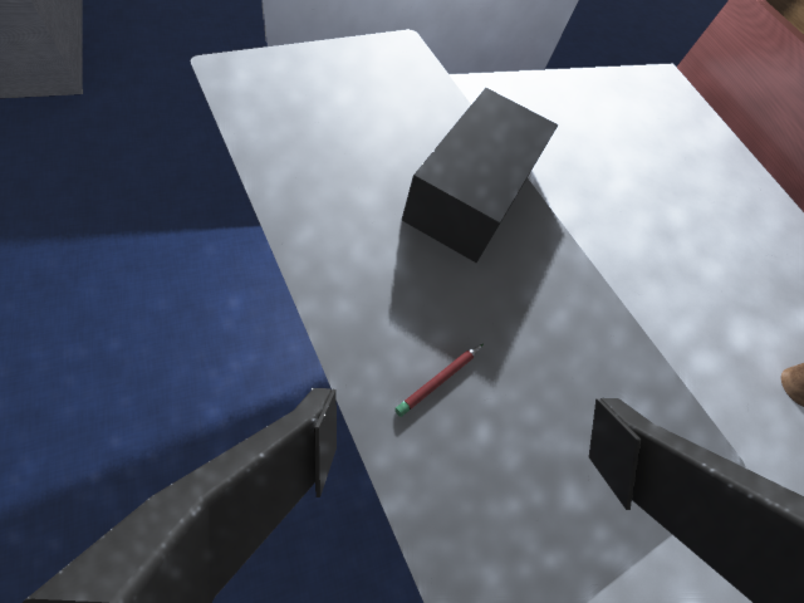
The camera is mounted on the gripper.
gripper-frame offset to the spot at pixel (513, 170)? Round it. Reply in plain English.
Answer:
8 cm right, 11 cm up and 32 cm forward from the fingertips.
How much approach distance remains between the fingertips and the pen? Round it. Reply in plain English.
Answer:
23 cm or so.
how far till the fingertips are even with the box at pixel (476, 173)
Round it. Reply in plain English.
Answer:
Close to 31 cm.
